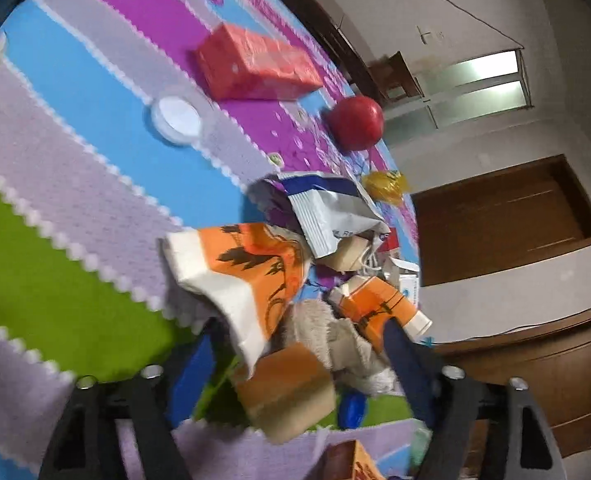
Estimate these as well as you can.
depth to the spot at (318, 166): 29.5 centimetres
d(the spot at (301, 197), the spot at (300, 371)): 11.1 centimetres
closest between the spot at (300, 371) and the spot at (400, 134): the spot at (300, 371)
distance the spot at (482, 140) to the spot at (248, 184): 267.4 centimetres
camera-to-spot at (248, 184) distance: 19.1 centimetres
